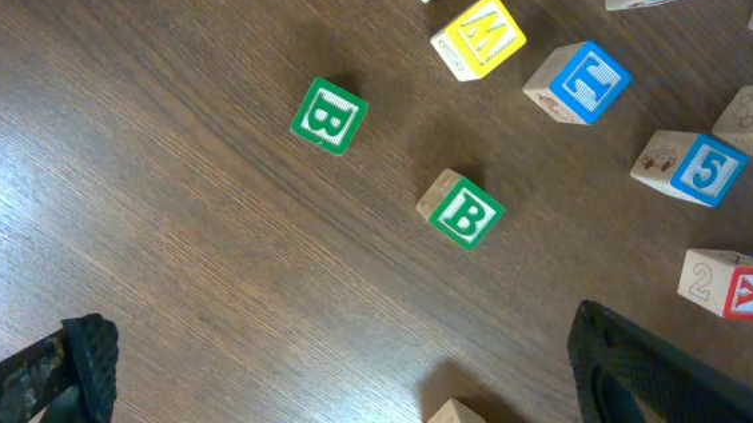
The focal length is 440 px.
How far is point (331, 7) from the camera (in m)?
0.24
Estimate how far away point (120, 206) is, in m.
0.26
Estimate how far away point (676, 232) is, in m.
0.26
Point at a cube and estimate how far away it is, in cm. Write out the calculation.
Pixel: (686, 167)
Endpoints: (674, 196), (704, 136)
Span in pixels = √((704 − 674)² + (196 − 136)²) = 67 px
Physical span ≈ 3.4 cm
Depth = focal length × physical span / span in pixels = 440 × 3.4 / 67 = 22.3 cm
